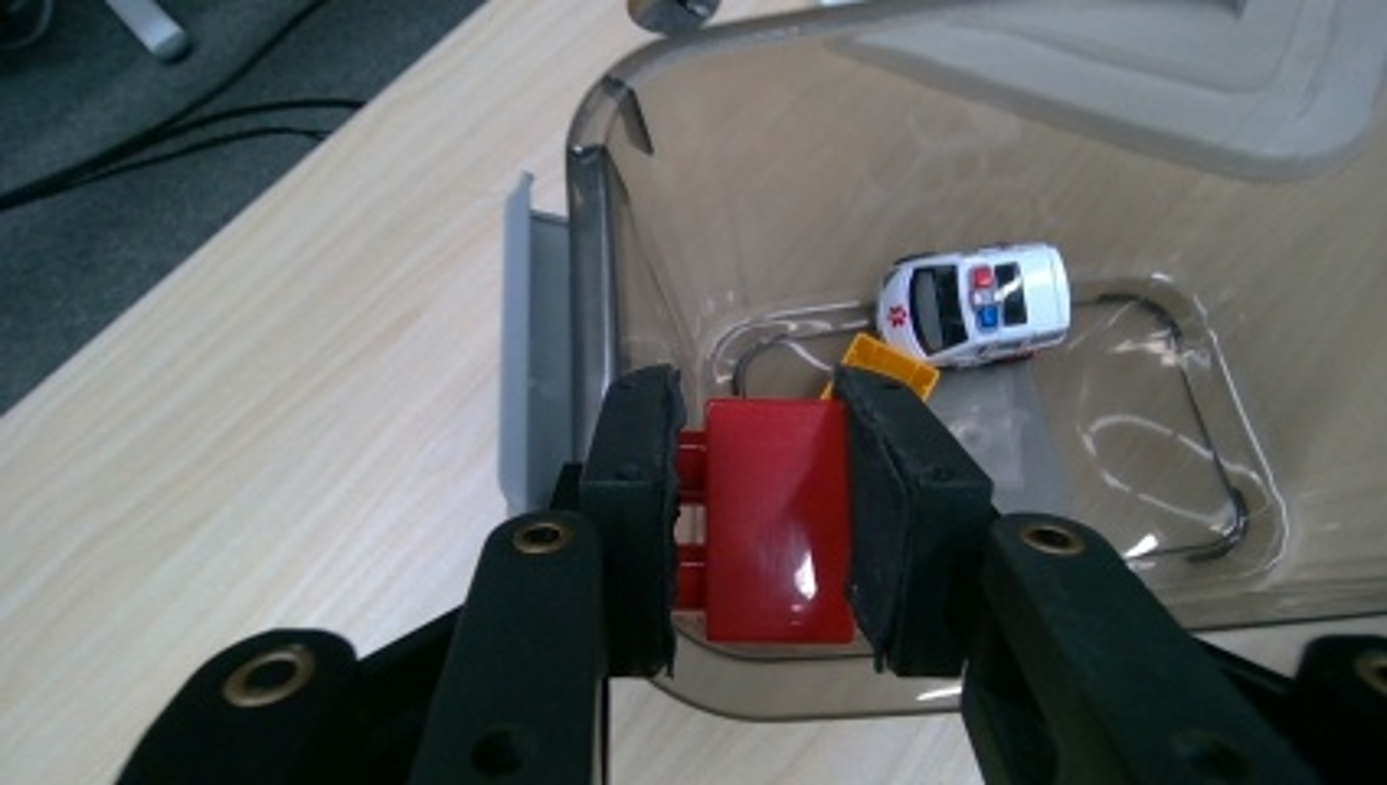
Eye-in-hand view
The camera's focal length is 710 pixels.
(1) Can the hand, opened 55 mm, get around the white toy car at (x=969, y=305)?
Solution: Yes.
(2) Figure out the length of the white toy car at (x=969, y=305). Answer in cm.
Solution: 6.3 cm.
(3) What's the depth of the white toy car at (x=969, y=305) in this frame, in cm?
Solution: 23.8 cm.
